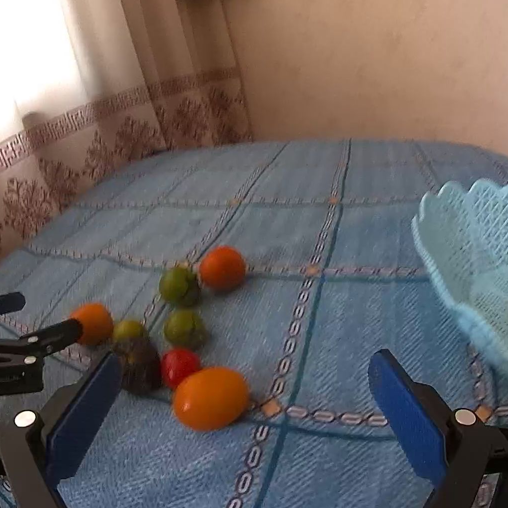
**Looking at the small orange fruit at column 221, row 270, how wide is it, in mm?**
38mm wide.

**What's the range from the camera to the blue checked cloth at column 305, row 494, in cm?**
Somewhere near 12.2cm.

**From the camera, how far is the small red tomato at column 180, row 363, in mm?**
The small red tomato at column 180, row 363 sits about 184mm away.

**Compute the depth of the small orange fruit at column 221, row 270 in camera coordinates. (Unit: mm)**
The depth is 246mm.

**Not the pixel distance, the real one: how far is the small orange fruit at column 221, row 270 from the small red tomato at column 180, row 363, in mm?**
About 87mm apart.

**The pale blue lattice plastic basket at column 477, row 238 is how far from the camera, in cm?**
It's roughly 20.4cm from the lens.

